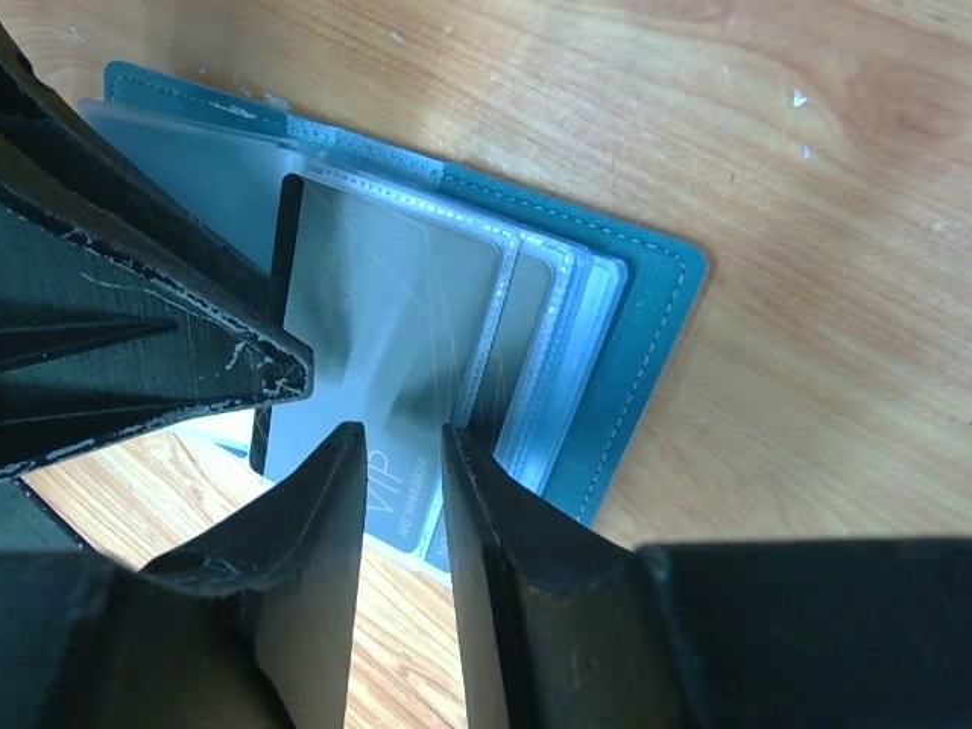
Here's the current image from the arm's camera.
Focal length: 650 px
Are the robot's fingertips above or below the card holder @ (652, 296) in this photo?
below

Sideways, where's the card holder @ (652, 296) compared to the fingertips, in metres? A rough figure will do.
right by 0.05 m

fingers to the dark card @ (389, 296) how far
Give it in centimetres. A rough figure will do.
3 cm

